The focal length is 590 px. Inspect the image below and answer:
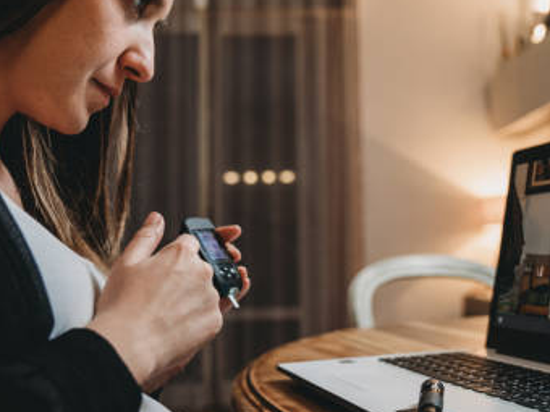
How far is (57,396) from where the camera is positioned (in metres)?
0.40

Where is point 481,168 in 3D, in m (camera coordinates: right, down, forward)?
(1.28, -0.23, 3.52)

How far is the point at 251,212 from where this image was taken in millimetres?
3399

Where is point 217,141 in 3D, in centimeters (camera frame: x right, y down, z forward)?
(-31, -36, 340)

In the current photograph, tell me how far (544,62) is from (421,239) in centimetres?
125

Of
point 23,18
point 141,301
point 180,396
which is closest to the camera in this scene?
point 141,301

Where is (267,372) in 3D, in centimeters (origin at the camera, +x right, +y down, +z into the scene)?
(-1, 21, 74)

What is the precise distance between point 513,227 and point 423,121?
291 centimetres

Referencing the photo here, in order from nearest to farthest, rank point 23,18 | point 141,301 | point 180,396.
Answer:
point 141,301
point 23,18
point 180,396

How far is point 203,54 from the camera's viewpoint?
3.48 m

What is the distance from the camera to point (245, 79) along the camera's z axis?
11.4 ft

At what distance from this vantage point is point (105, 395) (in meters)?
0.42

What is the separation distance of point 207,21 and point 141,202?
3.66 feet

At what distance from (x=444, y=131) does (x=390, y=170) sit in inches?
16.4

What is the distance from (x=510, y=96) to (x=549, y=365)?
284 centimetres

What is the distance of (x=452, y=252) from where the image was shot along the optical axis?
347 centimetres

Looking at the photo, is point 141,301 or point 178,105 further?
point 178,105

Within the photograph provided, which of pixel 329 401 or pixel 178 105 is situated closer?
pixel 329 401

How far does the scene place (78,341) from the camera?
1.45ft

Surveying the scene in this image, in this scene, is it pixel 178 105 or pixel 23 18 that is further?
pixel 178 105

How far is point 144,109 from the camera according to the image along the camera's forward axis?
3.36 m

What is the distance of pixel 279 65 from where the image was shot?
3.47 m

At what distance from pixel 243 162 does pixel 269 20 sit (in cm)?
86
